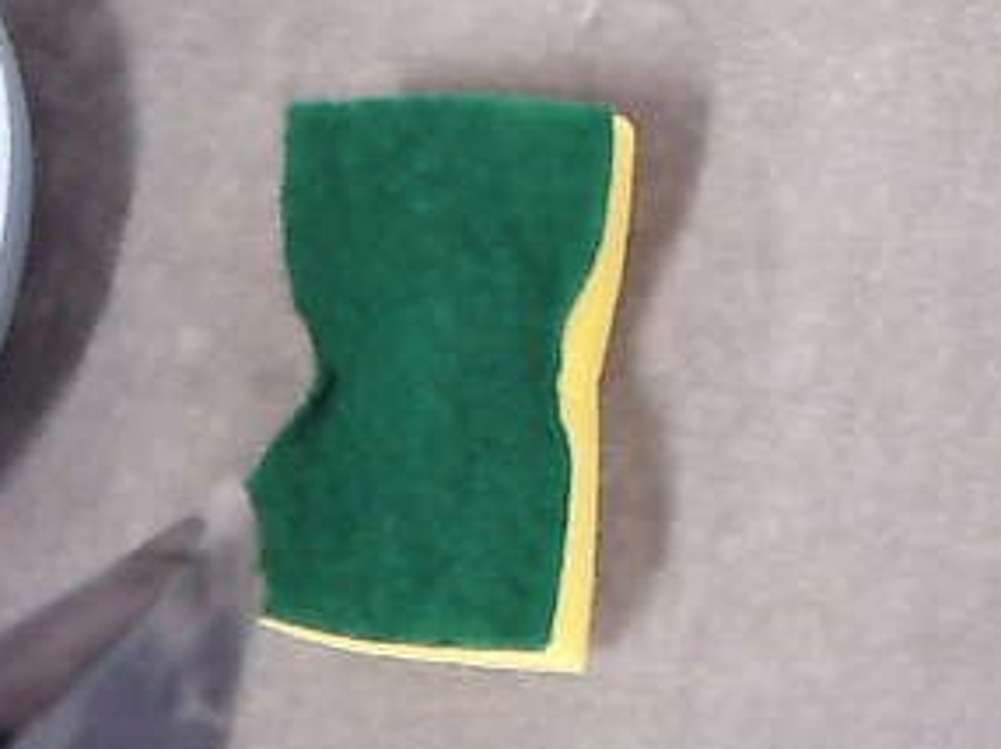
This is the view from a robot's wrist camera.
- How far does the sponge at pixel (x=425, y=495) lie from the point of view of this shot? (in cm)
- About 27.3 centimetres from the camera.
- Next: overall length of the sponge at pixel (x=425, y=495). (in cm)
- 10.0 centimetres, roughly.
